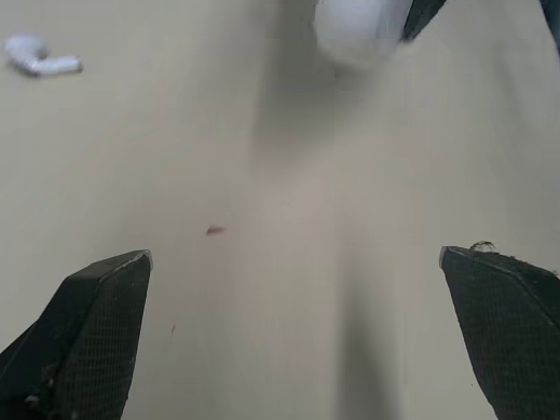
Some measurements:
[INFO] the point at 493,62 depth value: 242 mm
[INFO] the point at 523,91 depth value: 231 mm
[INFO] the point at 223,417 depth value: 113 mm
